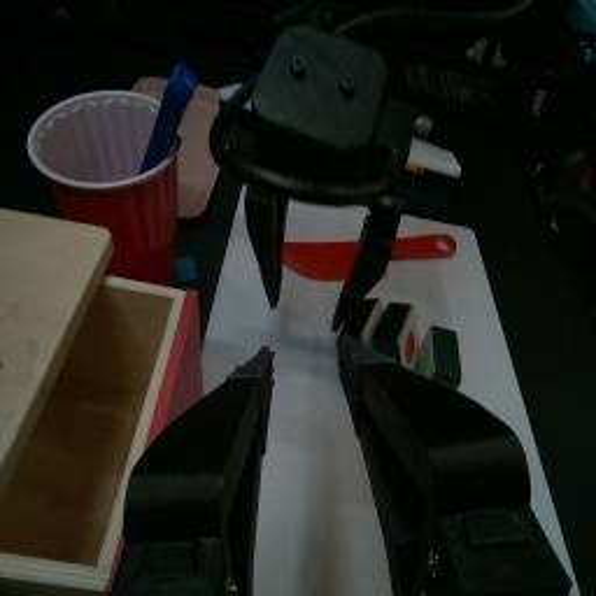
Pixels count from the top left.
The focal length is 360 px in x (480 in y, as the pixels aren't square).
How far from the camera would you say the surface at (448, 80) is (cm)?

64.1 centimeters

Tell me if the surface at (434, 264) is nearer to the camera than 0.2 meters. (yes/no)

no

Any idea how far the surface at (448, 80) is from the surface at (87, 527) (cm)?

70.9 centimeters

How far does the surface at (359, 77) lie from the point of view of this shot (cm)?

15.6 centimeters

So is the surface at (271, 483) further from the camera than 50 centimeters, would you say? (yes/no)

no

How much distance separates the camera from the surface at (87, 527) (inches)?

8.2 inches

